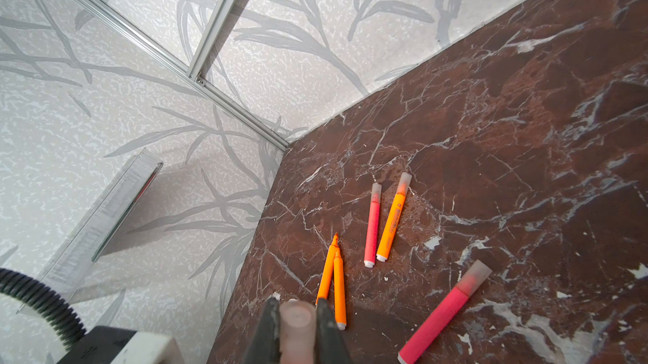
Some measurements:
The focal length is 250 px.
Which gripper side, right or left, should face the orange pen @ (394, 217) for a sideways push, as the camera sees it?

right

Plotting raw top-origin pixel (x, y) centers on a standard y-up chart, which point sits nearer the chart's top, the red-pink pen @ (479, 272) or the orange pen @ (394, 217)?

the red-pink pen

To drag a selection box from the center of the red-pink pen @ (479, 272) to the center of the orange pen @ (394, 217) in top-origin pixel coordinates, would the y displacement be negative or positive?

negative

